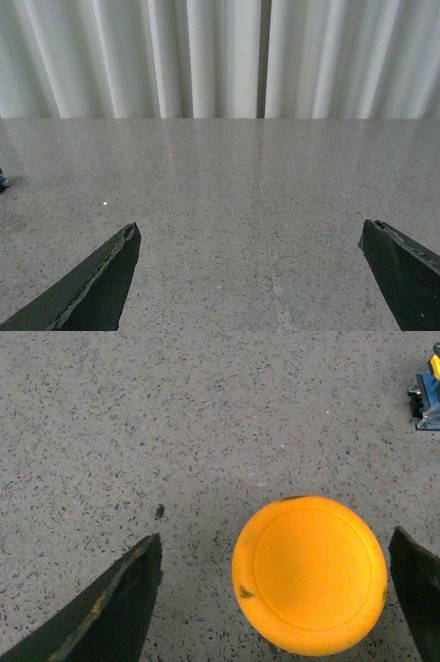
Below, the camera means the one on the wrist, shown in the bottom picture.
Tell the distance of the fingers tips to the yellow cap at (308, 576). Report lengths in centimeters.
2.6 cm
